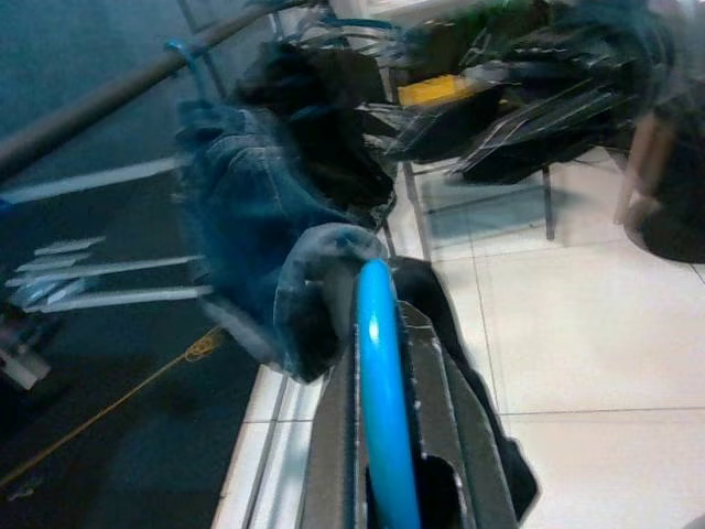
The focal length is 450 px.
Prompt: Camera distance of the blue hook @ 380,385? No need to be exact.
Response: 0.07 m

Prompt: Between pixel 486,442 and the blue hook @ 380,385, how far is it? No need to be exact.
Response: 0.02 m

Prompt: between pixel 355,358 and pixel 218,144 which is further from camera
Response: pixel 218,144

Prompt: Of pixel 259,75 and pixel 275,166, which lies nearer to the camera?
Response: pixel 275,166

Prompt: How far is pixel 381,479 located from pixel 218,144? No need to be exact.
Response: 0.41 m

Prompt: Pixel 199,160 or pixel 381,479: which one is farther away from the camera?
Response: pixel 199,160

